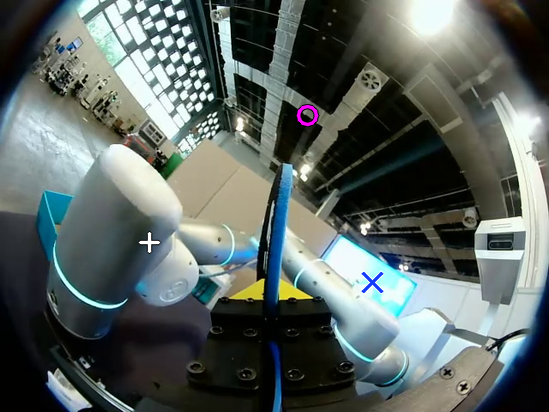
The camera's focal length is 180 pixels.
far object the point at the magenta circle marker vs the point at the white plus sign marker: The point at the magenta circle marker
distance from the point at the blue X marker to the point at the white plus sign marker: 1.88 meters
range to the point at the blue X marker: 1.49 meters
